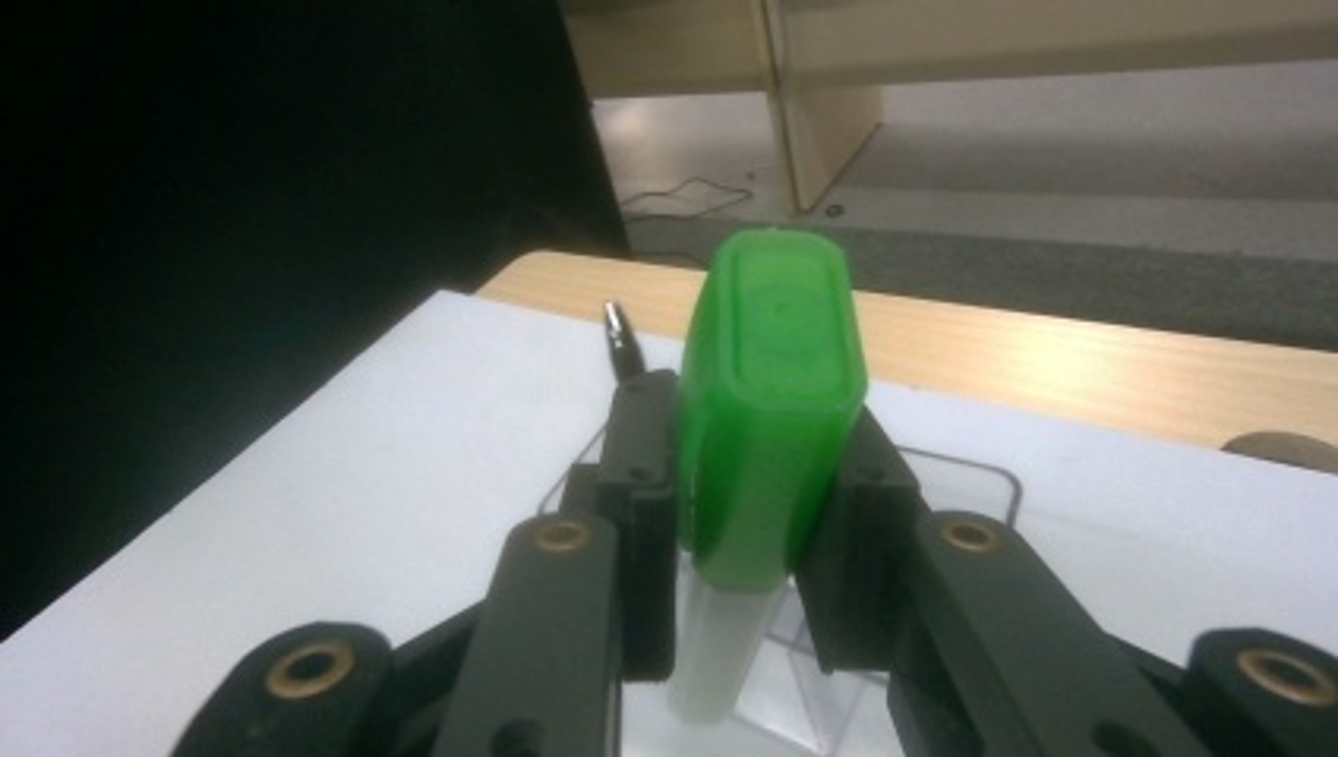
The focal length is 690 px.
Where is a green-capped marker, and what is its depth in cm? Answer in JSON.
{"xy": [768, 414], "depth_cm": 6.9}
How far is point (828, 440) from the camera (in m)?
0.072
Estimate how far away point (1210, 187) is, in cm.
149.8
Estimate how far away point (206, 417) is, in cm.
87.5
